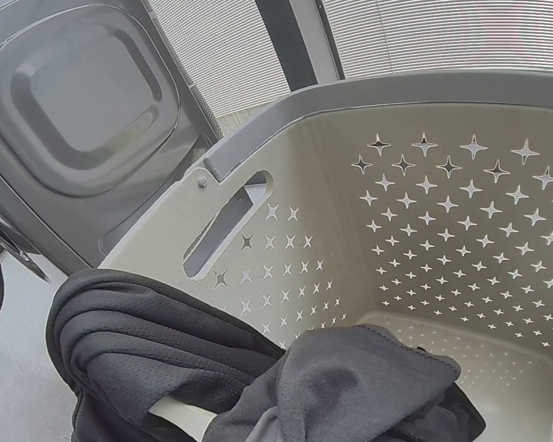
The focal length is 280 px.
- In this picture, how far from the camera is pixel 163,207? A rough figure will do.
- around 18 centimeters
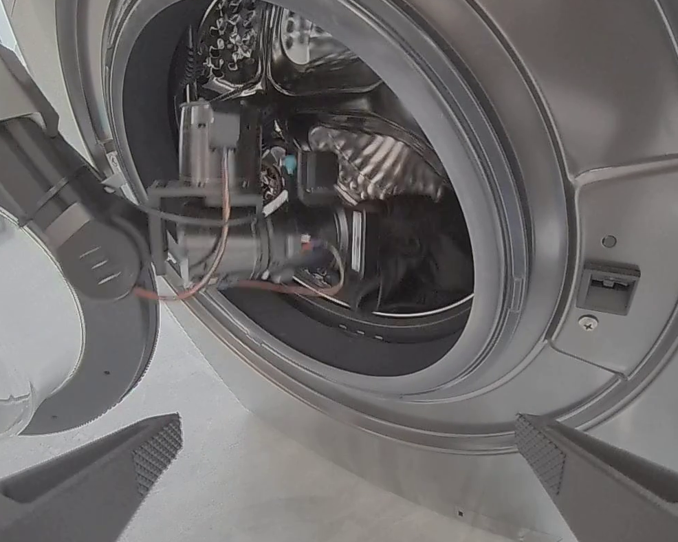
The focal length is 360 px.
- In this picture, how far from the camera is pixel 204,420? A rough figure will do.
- around 67 centimeters
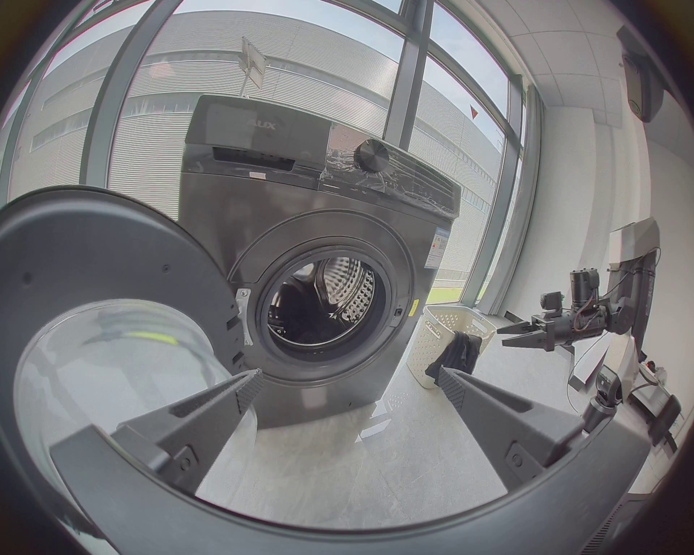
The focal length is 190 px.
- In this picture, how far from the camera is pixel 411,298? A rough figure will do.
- around 49 centimeters
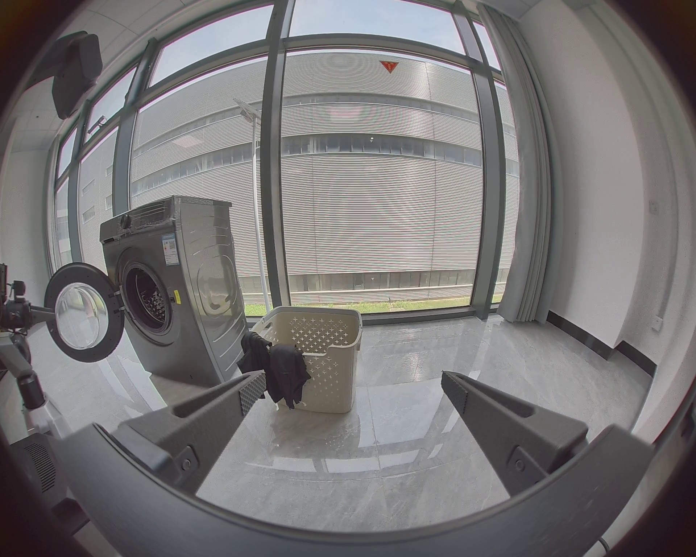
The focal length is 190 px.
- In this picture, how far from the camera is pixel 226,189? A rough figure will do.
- around 103 centimeters
